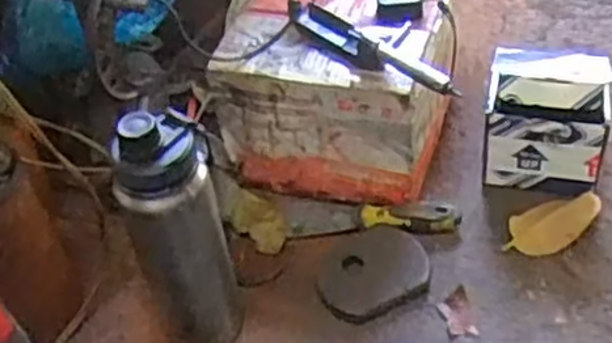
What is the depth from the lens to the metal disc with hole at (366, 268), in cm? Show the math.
Edge pixels: (320, 298), (424, 248)
Physical size parallel to the image plane ≈ 11.7 cm
Size in the image = √((424 - 320)² + (298 - 248)²) = 115 px
Focal length ≈ 850 px
Distance from the camera = focal length × physical size / size in the image = 850 × 11.7 / 115 = 86.5 cm
